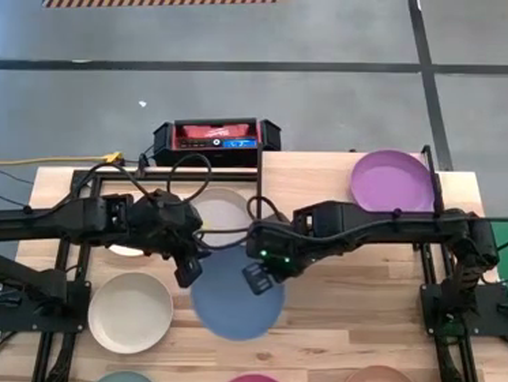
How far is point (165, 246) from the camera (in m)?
0.781
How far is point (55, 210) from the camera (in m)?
0.685
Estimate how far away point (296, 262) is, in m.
0.739
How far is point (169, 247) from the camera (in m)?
0.788
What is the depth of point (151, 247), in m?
0.767
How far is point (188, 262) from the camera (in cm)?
77.1
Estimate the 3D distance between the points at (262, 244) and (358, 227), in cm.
14.7
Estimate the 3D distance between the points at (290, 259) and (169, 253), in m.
0.225
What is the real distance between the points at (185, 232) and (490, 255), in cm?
50.2
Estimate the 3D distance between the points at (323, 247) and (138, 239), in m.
0.314
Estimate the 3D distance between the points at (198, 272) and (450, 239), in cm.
40.9
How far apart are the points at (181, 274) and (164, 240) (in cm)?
6.8
